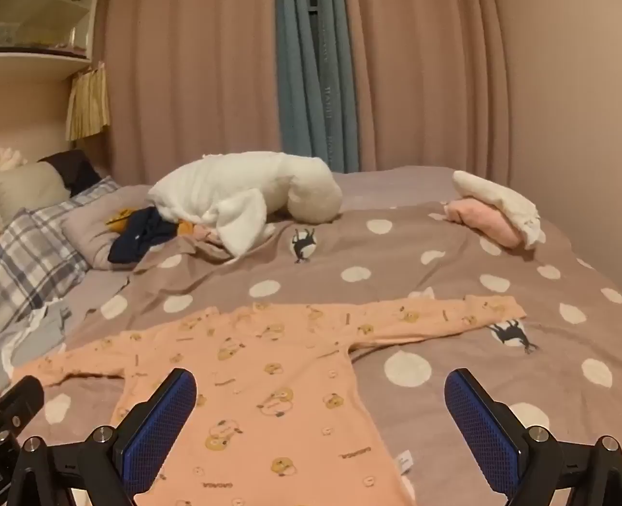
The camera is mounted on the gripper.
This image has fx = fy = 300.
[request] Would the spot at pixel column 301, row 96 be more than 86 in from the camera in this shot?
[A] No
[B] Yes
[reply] [A]
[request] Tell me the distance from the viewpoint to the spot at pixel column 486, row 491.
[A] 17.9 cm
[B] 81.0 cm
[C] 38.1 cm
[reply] [A]
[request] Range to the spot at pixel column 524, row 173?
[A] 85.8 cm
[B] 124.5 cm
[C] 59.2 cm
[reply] [B]
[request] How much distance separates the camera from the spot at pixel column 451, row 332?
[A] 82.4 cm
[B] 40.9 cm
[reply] [B]
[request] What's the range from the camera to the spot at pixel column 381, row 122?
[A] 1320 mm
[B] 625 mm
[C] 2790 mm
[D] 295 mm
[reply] [A]
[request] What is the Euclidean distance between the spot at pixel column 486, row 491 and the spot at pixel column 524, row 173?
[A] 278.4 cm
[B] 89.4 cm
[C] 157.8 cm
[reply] [C]
